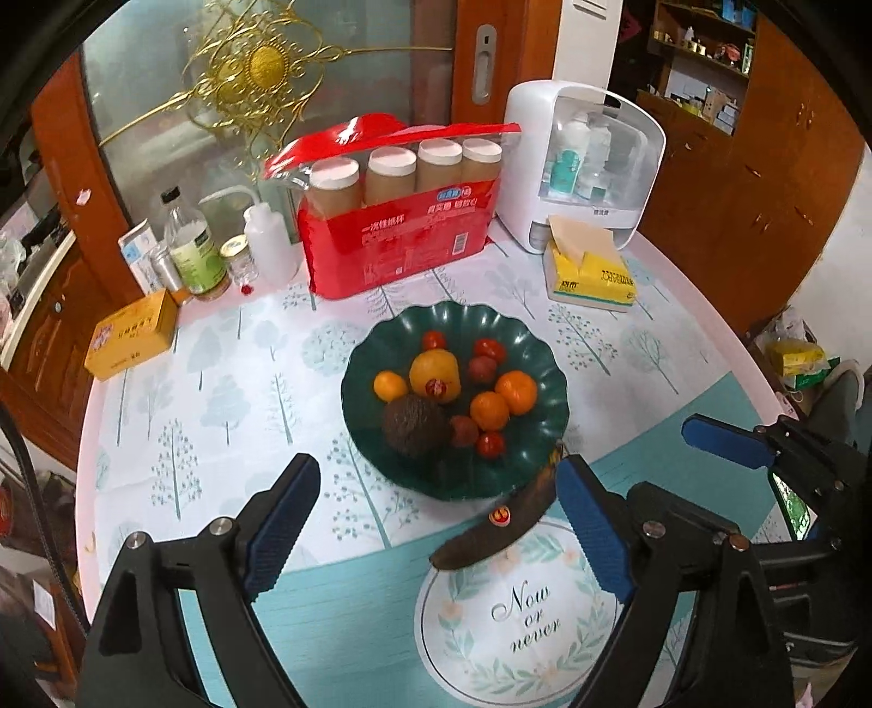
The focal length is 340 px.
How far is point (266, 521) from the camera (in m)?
0.07
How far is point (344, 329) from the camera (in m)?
0.42
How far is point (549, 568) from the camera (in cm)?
26.3
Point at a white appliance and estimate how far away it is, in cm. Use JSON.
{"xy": [586, 158], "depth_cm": 44.6}
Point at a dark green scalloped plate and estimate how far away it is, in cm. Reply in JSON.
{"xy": [452, 472], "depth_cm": 30.9}
